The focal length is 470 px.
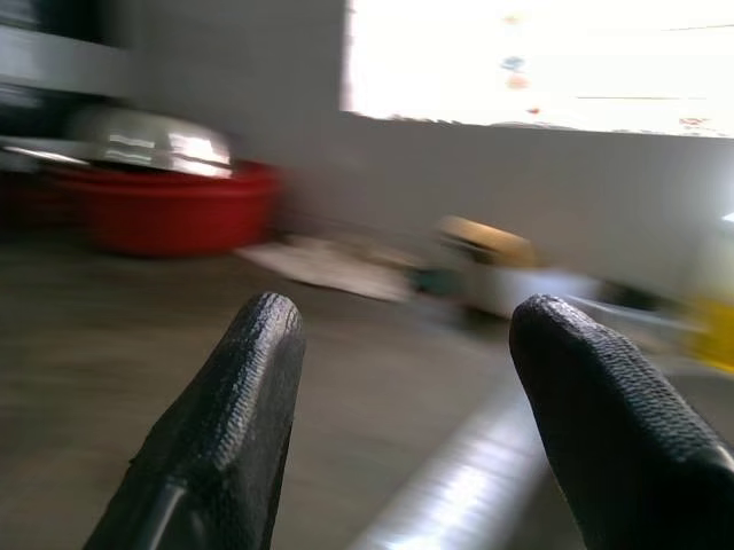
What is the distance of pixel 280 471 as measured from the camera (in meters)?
0.079

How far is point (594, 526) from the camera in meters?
0.071

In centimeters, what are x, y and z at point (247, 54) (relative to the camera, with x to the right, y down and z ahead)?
(-21.1, -38.6, 81.8)

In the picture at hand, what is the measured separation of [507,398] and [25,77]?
1.040 metres

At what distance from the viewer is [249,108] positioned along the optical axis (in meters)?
0.835

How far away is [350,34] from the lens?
0.738 m

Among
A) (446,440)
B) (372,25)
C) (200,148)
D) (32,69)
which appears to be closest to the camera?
(446,440)

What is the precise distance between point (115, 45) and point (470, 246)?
3.092 feet

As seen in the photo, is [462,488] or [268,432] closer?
[268,432]

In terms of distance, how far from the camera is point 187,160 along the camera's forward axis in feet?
2.025

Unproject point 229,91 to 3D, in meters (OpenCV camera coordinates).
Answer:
(-0.249, -0.332, 0.846)

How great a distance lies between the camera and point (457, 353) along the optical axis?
0.394 m

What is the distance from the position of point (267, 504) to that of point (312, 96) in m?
0.791

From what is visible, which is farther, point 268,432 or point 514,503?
point 514,503

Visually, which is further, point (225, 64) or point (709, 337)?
point (225, 64)

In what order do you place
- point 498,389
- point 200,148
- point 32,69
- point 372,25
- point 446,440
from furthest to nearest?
point 32,69, point 372,25, point 200,148, point 498,389, point 446,440

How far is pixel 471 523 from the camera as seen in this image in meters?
0.218

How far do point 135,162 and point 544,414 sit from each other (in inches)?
24.01

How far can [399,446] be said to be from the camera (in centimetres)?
26.8

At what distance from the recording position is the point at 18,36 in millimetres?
864

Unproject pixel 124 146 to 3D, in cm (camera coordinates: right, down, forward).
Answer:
(-31.3, -16.4, 59.9)

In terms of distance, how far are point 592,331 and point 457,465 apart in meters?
0.201

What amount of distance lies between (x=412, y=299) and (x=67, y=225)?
63.8 cm
